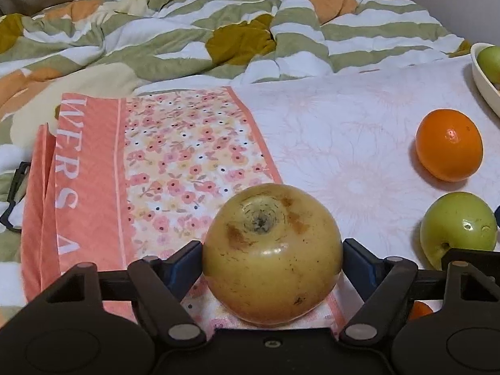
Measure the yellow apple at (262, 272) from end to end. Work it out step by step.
Actual span ≈ 6.4 cm
Endpoints: (237, 316), (308, 194)
Span in pixels = √((308 - 237)² + (316 - 194)²) = 141 px
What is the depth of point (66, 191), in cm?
18.7
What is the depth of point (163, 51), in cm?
57.4
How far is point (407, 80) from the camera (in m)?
0.296
